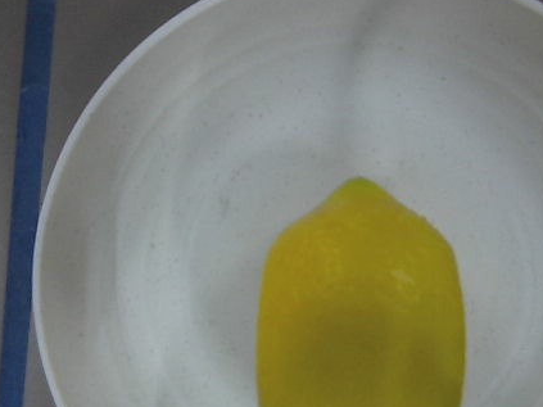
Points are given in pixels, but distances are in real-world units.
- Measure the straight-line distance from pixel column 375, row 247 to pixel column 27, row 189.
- 13.0 centimeters.
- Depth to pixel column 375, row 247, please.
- 14.5 centimeters.
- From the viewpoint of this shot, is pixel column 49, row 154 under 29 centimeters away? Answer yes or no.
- Yes.
